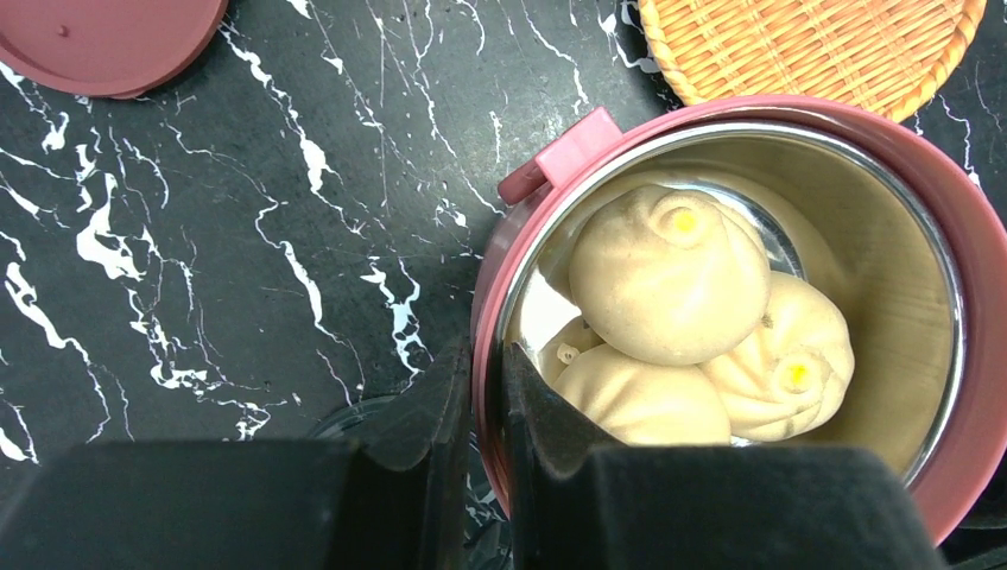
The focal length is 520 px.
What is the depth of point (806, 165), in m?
0.143
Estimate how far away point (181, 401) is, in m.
0.293
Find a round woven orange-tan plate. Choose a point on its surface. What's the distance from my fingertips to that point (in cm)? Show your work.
Where the fingertips would meet: at (486, 351), depth ≈ 14.9 cm
Round woven orange-tan plate: at (868, 54), depth ≈ 26.6 cm
Ahead = object depth − fingertip depth = 26.6 − 14.9 = 11.7 cm
Right of the fingertips ≈ 19.9 cm
Down from the fingertips ≈ -14.1 cm
Total distance = √(ahead² + right² + down²) = √(11.7² + 19.9² + (-14.1)²) = 27.1 cm
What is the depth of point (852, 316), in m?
0.169
